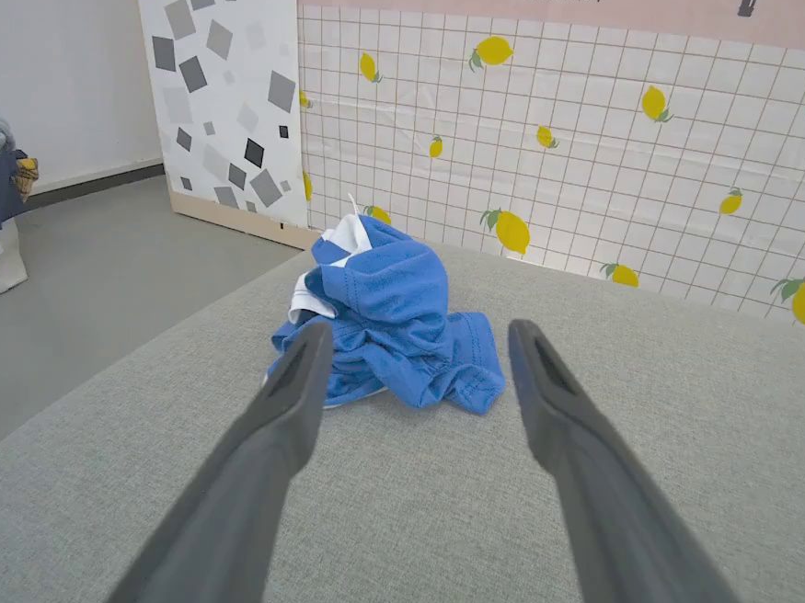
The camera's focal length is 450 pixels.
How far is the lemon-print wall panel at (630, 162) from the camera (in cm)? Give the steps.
Real size ≈ 42.2 cm
Edges: (614, 263), (651, 34)
Size in pixels = √((651 − 614)² + (263 − 34)²) = 232 px
Distance from the camera = focal length × real size ÷ size in pixels = 450 × 42.2 ÷ 232 = 81.9 cm
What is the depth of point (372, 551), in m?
0.219
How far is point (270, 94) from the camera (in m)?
1.122
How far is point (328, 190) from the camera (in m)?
1.182
